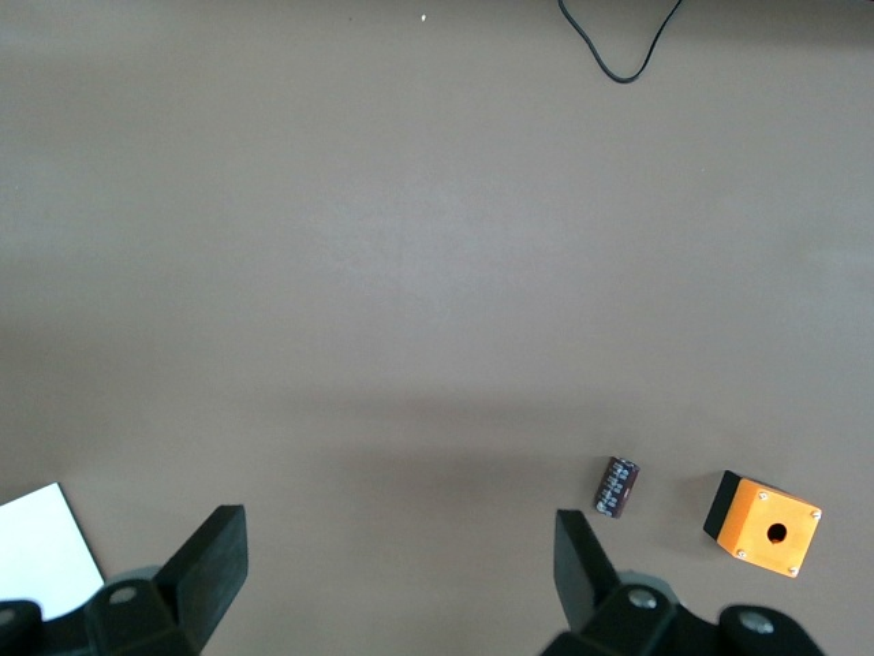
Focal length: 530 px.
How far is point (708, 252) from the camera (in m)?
0.588
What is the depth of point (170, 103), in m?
0.579
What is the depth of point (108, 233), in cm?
58.8
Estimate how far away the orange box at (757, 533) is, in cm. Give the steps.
Actual size: about 8.1 cm
Edge pixels: (746, 562), (775, 490)
Size in the image = sqrt((775 - 746)^2 + (562 - 490)^2) = 78 px
Depth = focal length * actual size / size in the image = 530 * 8.1 / 78 = 55.0 cm
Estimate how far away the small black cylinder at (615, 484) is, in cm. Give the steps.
Actual size: about 6.5 cm
Edge pixels: (603, 515), (626, 460)
Size in the image = sqrt((626 - 603)^2 + (515 - 460)^2) = 60 px
Depth = focal length * actual size / size in the image = 530 * 6.5 / 60 = 57.4 cm
